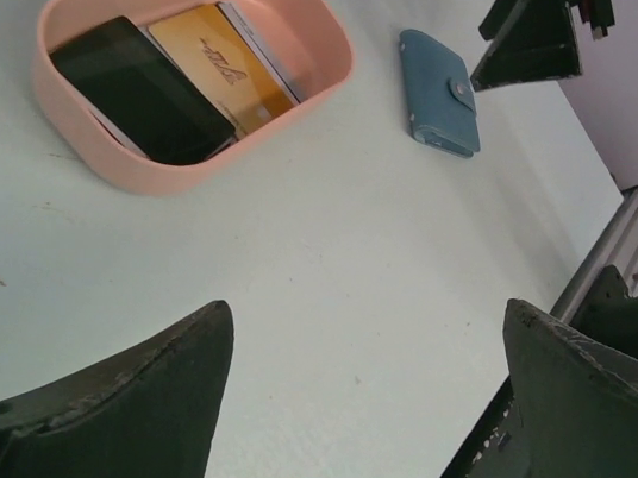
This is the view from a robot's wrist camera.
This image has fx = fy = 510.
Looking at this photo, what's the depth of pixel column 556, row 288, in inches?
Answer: 18.6 in.
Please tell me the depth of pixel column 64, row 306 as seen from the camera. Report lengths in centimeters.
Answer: 24.3 cm.
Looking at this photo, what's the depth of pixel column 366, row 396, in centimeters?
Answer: 31.5 cm.
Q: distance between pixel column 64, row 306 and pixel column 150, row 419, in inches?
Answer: 6.7 in.
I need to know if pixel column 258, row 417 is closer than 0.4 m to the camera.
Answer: Yep.
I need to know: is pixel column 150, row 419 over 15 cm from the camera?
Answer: Nope.
